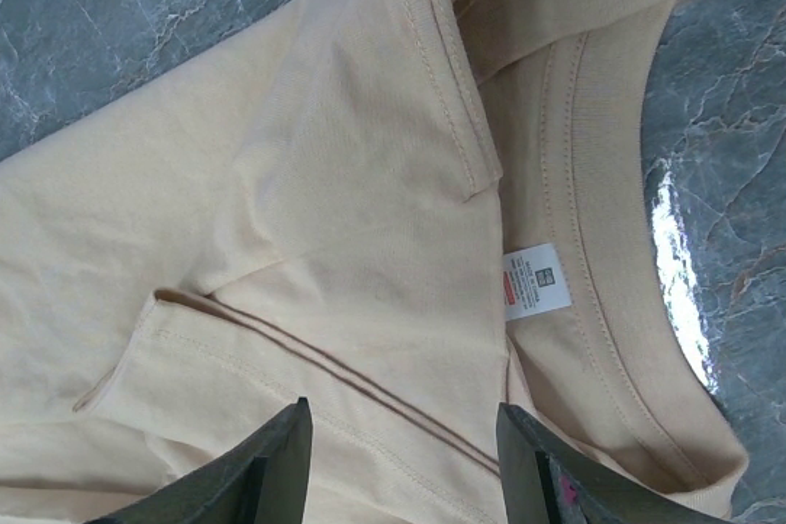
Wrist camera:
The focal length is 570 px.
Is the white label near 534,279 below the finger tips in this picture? No
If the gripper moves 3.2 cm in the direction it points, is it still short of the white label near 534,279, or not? Yes
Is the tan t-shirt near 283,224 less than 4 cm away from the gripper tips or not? No
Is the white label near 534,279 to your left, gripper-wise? No
